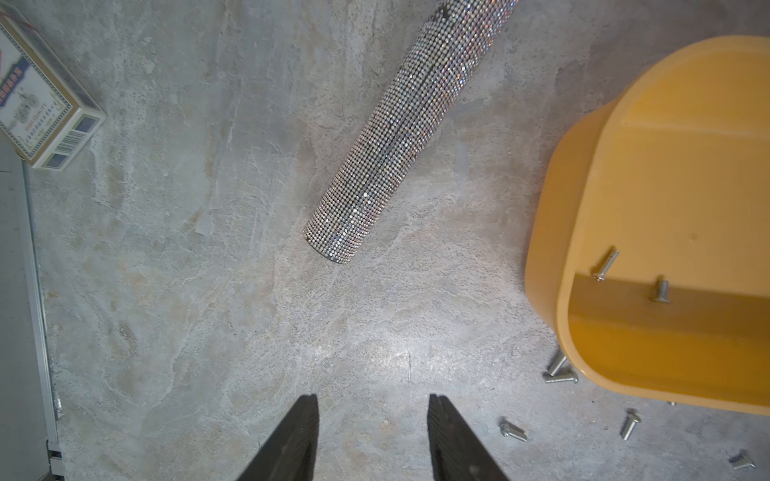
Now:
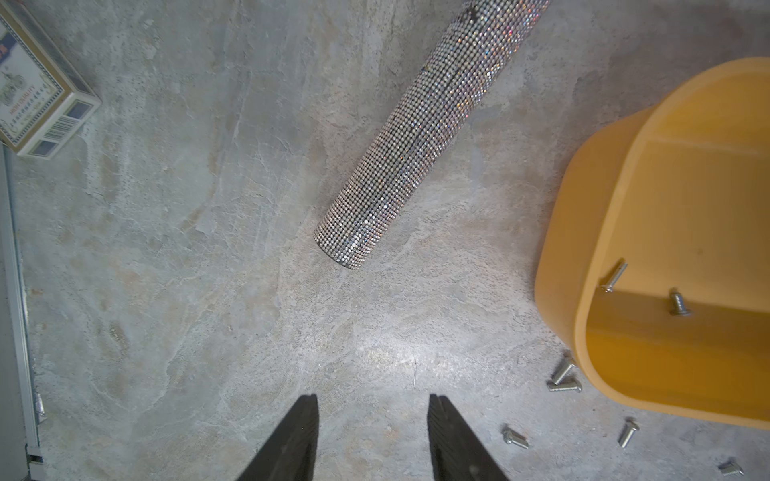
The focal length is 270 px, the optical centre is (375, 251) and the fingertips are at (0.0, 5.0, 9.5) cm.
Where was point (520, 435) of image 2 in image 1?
[518, 428]
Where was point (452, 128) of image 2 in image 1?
[431, 122]
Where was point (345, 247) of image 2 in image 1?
[332, 243]
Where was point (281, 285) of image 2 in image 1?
[277, 282]
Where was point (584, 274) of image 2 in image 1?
[563, 263]
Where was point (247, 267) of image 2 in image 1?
[244, 266]
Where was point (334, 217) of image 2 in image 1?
[321, 213]
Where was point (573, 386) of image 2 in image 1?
[569, 377]
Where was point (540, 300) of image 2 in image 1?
[530, 291]
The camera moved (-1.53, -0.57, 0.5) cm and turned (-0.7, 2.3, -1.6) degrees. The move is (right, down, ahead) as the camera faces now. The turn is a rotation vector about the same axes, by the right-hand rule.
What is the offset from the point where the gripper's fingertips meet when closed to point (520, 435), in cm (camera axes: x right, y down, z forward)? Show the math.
Same point in image 1: (518, 428)
Lens distortion: small
Corrected for the turn = (518, 428) rotated by (0.7, -2.3, 1.6) degrees = (499, 424)
Shift in x = 499 - 520 = -21 px
Pixels from centre = 499 - 375 = 124 px
Depth = (focal length * move right - pixels from centre * move ahead) / shift = (270 * (-1.53) - 124 * 0.5) / (-21) = (-413.1 - 62) / (-21) = -475.1 / (-21) = 22.6 cm
Right of the camera ~ 12.2 cm
Down from the camera ~ 14.4 cm
Offset = (right, down, depth) - fingertips = (12.2, 14.4, 22.6) - (0.0, 5.0, 9.5) = (12.2, 9.4, 13.1) cm
Is that point where the fingertips would close? no
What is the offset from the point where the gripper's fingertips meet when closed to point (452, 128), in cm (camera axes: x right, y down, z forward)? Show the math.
Same point in image 1: (431, 122)
Lens distortion: small
Corrected for the turn = (431, 122) rotated by (0.7, -2.3, 1.6) degrees = (424, 120)
Shift in x = 424 - 452 = -28 px
Pixels from centre = 424 - 375 = 49 px
Depth = (focal length * move right - pixels from centre * move ahead) / shift = (270 * (-1.53) - 49 * 0.5) / (-28) = (-413.1 - 24.5) / (-28) = -437.6 / (-28) = 15.6 cm
Right of the camera ~ 4.5 cm
Down from the camera ~ -6.7 cm
Offset = (right, down, depth) - fingertips = (4.5, -6.7, 15.6) - (0.0, 5.0, 9.5) = (4.5, -11.7, 6.1) cm
Is that point where the fingertips would close? no
